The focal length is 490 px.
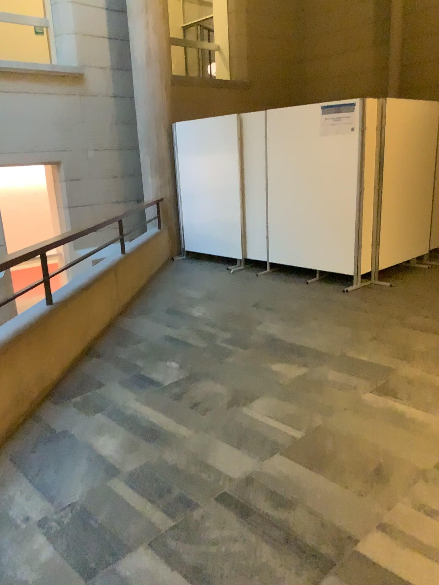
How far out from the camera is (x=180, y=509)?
207cm

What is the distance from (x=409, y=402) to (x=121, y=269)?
311cm

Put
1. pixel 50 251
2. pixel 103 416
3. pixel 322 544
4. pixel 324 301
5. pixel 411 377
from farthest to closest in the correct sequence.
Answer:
pixel 324 301
pixel 50 251
pixel 411 377
pixel 103 416
pixel 322 544

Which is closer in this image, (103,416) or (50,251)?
(103,416)

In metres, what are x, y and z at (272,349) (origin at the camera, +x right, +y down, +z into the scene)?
(0.41, 0.49, 3.73)

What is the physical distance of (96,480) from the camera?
2295 mm

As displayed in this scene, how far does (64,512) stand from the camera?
6.87 feet

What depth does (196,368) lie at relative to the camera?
137 inches

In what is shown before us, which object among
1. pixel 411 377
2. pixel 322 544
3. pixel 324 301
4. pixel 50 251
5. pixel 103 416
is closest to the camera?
pixel 322 544

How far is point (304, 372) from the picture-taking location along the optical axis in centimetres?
331

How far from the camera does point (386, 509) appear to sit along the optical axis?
2.01 meters

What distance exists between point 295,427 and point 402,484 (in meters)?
0.65

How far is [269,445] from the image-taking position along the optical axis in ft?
8.23

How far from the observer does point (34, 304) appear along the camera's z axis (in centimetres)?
322

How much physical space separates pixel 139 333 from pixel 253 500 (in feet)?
7.58

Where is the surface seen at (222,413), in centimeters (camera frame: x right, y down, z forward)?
(2, 75, 285)

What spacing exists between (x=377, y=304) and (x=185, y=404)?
8.20ft

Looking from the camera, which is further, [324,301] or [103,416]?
[324,301]

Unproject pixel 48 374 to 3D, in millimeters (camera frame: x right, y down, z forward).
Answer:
(-1121, 584, 3193)

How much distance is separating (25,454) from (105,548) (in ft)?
2.81

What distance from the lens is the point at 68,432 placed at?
2.71 metres

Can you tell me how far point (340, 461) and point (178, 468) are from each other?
0.78 m
